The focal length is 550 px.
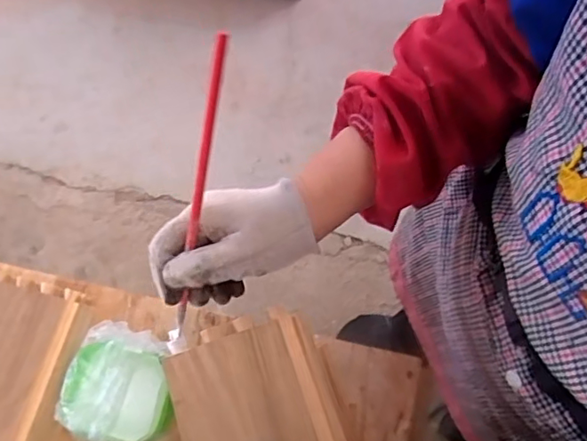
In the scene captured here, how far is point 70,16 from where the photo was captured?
1608mm

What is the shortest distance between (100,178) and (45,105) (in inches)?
10.60

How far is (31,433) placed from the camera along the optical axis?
1.728ft

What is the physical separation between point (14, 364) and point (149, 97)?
3.671ft

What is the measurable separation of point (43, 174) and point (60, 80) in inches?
10.92

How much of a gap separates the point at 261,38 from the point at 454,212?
3.952 ft

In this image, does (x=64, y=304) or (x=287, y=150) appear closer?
(x=64, y=304)

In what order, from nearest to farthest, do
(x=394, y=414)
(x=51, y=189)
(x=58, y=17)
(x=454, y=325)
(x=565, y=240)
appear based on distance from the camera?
(x=565, y=240) → (x=454, y=325) → (x=394, y=414) → (x=51, y=189) → (x=58, y=17)

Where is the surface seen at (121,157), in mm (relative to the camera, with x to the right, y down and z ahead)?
(-462, -168, 1473)

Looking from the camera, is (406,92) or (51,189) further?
(51,189)

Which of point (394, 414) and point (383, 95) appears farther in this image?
point (394, 414)

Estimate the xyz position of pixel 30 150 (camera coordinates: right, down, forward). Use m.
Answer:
(-0.708, -0.188, 1.476)

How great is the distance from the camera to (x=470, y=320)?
1.479ft

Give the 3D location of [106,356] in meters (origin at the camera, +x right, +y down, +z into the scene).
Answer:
(-0.170, 0.123, 0.497)

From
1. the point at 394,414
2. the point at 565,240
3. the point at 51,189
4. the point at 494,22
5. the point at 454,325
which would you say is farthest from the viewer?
the point at 51,189

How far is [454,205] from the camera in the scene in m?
0.531

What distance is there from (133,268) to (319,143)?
607 mm

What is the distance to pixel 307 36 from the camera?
5.249 ft

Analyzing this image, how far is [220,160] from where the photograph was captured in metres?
1.488

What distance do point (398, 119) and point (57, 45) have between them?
4.801ft

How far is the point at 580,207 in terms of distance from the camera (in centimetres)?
26.8

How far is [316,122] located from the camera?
1.540 meters

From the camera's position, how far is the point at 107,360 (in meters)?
0.495
